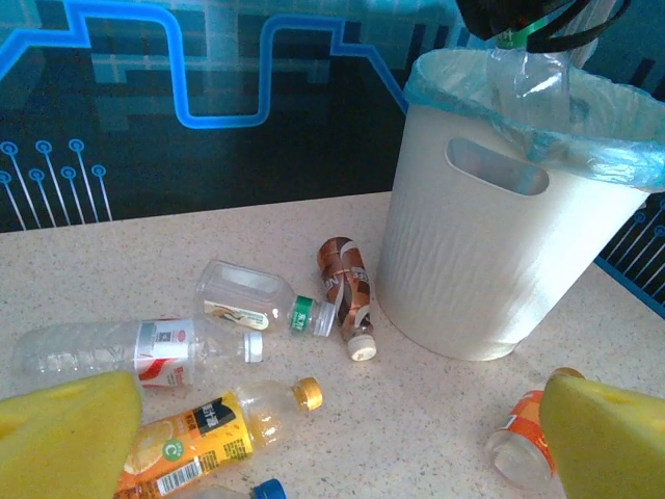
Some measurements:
What is the depth gap between the gripper fingertips and the brown bottle at (340, 260), along the approach direction only? about 395 millimeters
